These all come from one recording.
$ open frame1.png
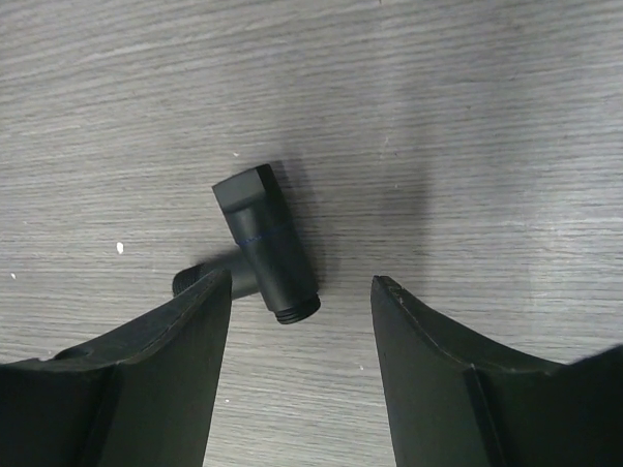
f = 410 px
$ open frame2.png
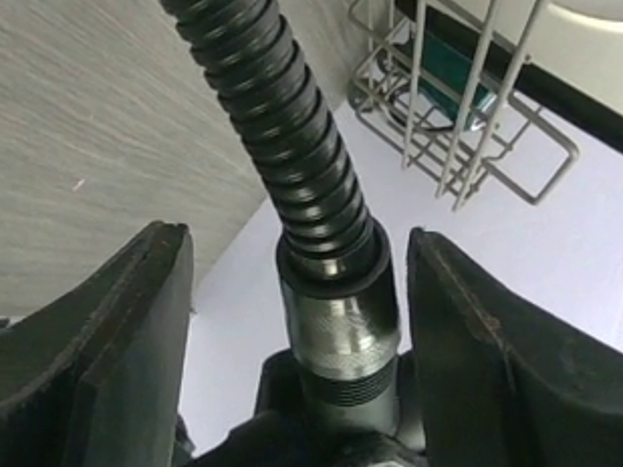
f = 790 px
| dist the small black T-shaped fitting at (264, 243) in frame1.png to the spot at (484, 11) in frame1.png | 11.4 cm |
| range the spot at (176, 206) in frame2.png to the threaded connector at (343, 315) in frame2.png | 47.0 cm |
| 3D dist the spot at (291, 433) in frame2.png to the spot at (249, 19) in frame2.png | 10.3 cm |
